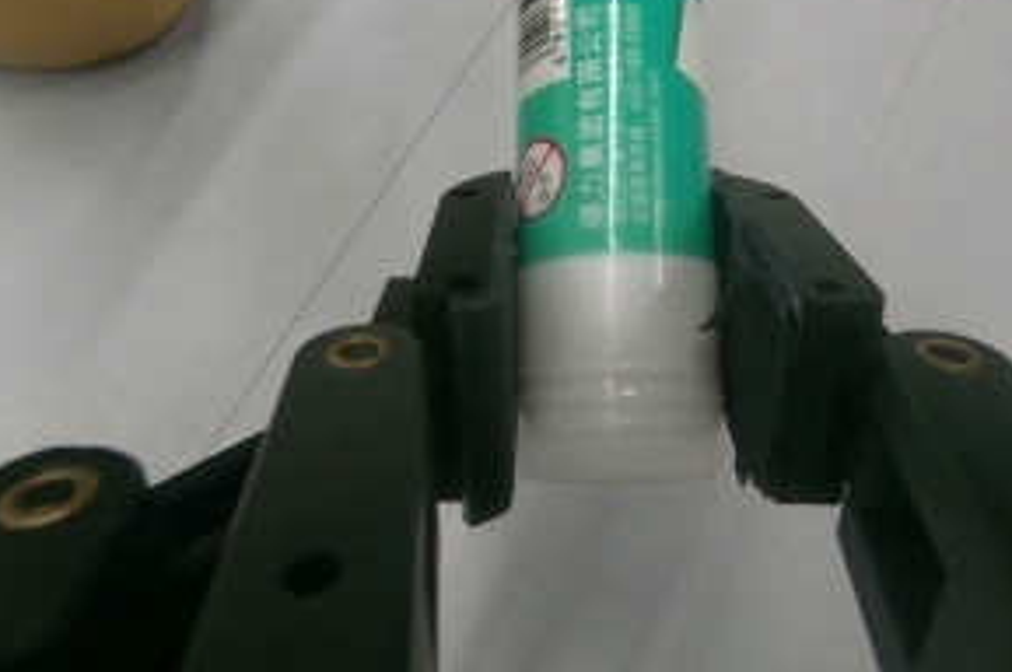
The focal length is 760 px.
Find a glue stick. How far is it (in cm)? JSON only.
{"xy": [618, 379], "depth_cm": 8.8}
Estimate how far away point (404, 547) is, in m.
0.06
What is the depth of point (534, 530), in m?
0.15
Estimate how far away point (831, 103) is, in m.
0.18
